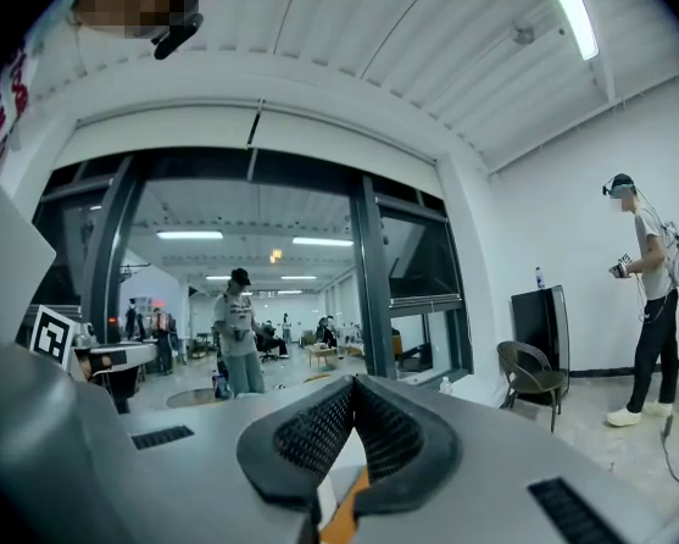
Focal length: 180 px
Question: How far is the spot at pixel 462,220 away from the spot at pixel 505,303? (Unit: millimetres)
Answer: 900 millimetres

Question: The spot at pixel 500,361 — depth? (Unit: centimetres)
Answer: 109.2 centimetres

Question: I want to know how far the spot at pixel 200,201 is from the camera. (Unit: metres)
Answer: 2.555 metres

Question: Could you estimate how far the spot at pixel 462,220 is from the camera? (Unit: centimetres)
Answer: 152.0 centimetres

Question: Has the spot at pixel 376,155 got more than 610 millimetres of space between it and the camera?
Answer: Yes

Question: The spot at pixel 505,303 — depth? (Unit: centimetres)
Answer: 133.4 centimetres

